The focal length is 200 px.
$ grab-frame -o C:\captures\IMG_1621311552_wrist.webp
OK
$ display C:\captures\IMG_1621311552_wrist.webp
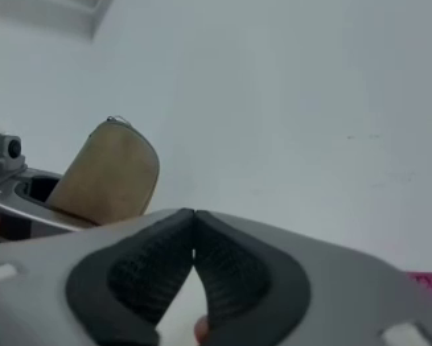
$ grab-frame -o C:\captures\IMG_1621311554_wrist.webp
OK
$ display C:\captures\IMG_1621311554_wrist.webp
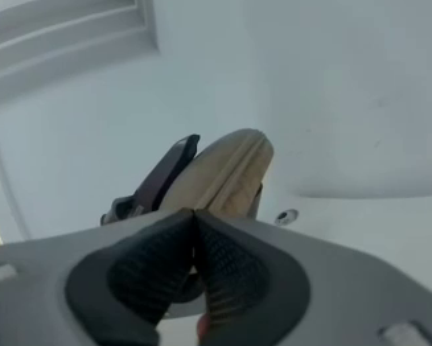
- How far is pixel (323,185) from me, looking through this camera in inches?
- 21.5 inches
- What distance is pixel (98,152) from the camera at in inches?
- 33.0 inches
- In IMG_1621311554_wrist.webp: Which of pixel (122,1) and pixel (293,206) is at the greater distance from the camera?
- Pixel (122,1)
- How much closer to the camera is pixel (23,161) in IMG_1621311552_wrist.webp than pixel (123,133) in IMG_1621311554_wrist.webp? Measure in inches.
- 28.5 inches
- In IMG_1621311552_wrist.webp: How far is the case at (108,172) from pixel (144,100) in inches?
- 22.2 inches
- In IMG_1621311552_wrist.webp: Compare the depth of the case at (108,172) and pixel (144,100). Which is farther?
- Pixel (144,100)
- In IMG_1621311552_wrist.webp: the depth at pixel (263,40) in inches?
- 16.2 inches
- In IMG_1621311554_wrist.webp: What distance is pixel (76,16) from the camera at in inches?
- 28.4 inches
